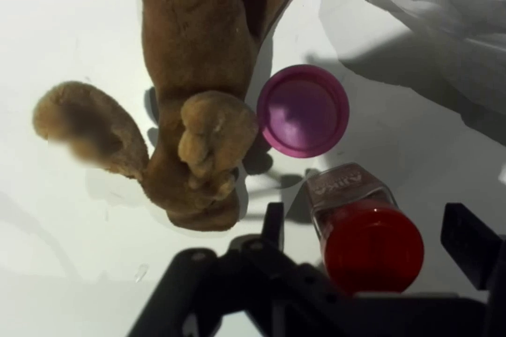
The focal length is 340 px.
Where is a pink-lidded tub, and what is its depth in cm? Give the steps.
Location: (303, 110)
Opposite edges: (296, 65), (311, 157)
Size in pixels = sqrt((311 - 296)^2 + (157 - 65)^2) = 93 px
Actual size: about 5.0 cm
Distance = focal length * actual size / size in pixels = 340 * 5.0 / 93 = 18.3 cm
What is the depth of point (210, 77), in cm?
17.1
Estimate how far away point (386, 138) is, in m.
0.247
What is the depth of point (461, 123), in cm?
24.8
